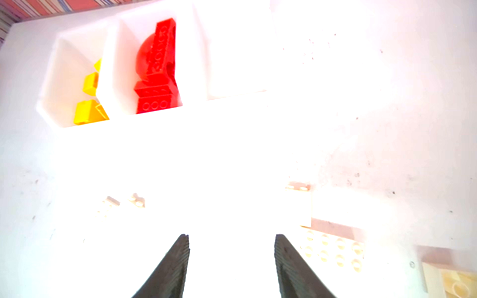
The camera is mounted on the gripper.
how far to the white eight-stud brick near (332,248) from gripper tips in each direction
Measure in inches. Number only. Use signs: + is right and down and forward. [4.7, 3.6, 2.2]
